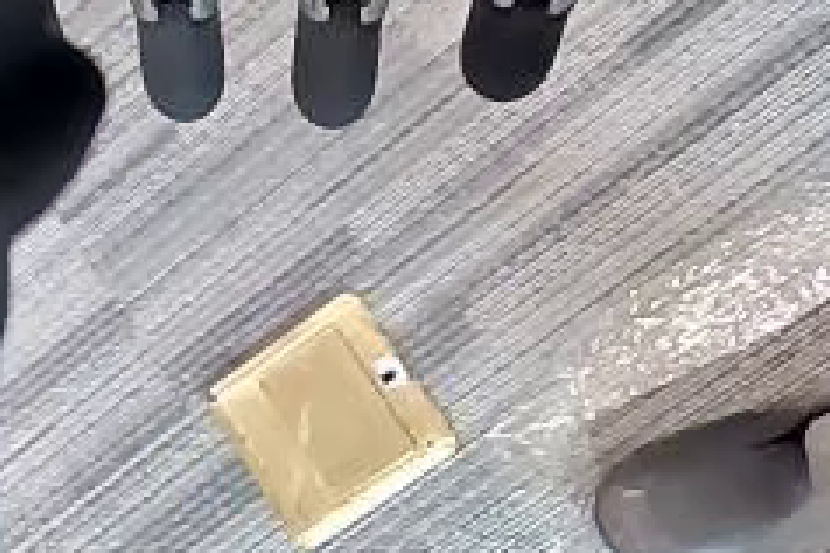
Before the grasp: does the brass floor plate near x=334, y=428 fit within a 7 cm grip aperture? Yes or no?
No.
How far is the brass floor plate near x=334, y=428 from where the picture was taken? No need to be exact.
61 cm.
